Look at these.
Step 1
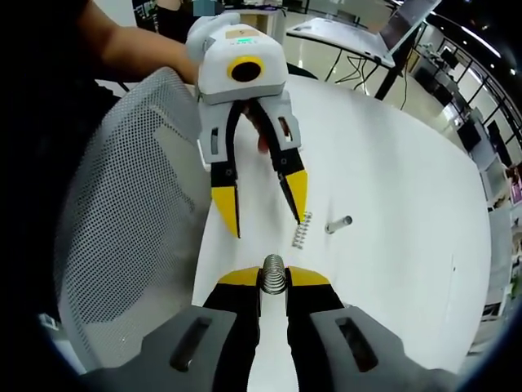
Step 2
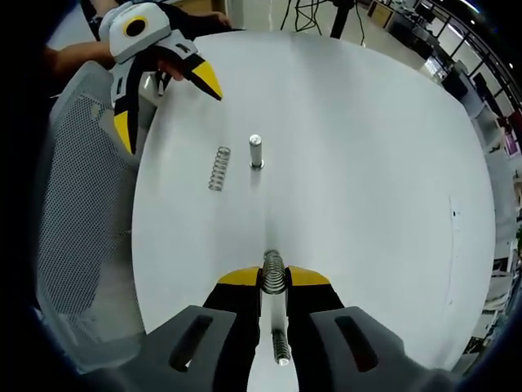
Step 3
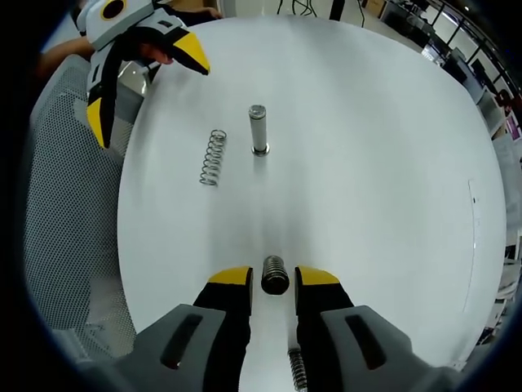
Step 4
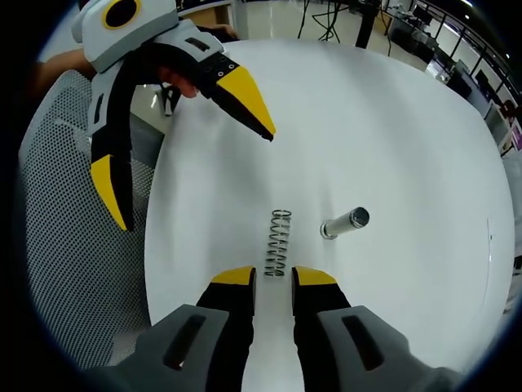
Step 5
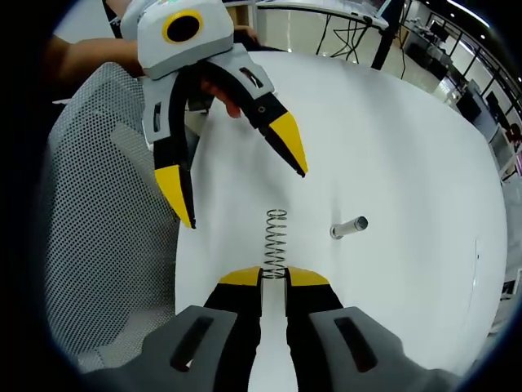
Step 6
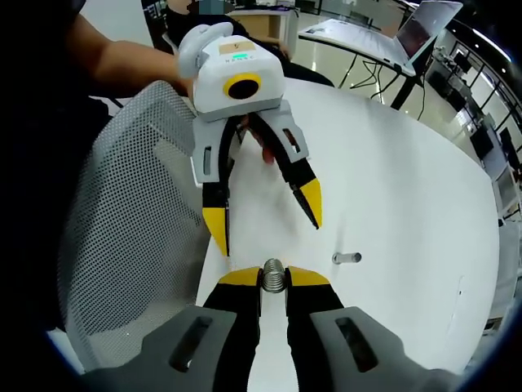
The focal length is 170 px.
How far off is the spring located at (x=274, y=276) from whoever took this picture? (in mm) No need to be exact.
104mm
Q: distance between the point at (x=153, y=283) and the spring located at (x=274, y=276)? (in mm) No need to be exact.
196mm
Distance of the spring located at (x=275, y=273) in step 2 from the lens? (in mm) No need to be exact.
109mm
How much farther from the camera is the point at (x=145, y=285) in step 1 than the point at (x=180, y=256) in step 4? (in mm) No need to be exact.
36mm
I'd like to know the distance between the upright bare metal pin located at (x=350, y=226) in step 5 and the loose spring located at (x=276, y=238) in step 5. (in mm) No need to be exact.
78mm
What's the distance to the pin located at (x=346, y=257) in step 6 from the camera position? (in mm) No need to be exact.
178mm
